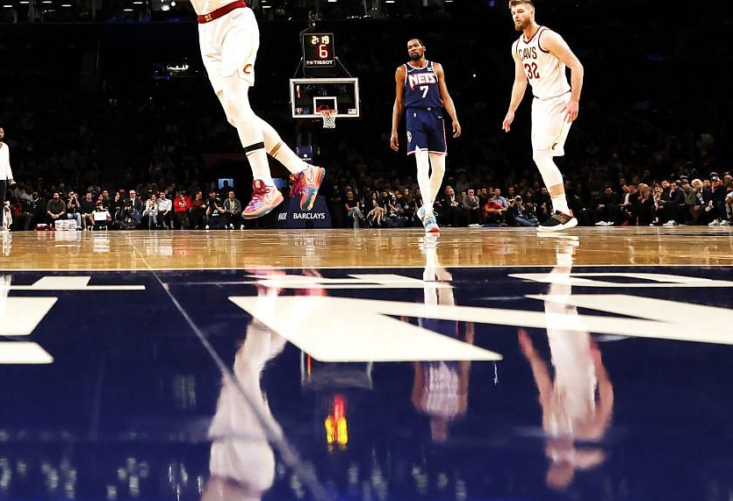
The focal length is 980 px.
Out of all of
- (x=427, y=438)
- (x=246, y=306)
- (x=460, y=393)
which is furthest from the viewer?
(x=246, y=306)

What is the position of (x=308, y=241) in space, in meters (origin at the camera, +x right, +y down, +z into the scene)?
(-0.41, -0.07, 6.84)

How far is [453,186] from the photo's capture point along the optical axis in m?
22.7

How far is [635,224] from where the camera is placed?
17964 mm

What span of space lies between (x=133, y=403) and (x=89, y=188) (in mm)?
22938

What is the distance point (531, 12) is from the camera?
8732mm

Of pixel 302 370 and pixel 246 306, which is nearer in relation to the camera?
pixel 302 370

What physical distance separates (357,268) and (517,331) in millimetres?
1918

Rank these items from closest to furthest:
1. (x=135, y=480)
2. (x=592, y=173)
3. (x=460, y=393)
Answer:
(x=135, y=480) → (x=460, y=393) → (x=592, y=173)

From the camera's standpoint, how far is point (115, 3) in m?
26.0

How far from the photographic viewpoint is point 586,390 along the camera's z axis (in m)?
1.05

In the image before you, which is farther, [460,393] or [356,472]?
[460,393]

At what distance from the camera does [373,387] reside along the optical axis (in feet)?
3.54

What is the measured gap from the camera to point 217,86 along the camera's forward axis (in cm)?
666

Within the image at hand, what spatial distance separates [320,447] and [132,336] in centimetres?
87

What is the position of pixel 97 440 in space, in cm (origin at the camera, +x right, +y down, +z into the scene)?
(-22, 16, 81)

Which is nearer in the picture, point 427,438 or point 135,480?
point 135,480

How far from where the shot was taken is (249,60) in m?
6.40

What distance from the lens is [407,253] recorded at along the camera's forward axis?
15.9 feet

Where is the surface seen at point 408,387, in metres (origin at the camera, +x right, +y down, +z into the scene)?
(0.04, 0.15, 1.07)

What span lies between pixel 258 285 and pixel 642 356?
1.59 metres

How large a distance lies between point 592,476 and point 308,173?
580cm

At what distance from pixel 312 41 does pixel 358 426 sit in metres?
20.0
